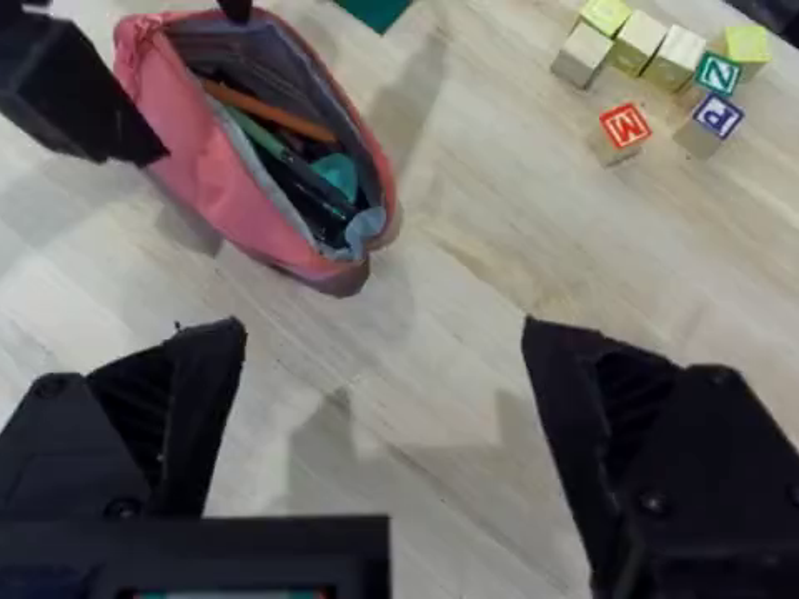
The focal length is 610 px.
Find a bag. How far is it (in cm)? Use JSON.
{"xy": [185, 138], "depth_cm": 37.7}
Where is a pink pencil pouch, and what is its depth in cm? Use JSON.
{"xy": [178, 47], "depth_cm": 38.6}
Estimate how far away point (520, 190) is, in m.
0.456
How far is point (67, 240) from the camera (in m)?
0.439
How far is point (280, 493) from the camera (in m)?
0.405
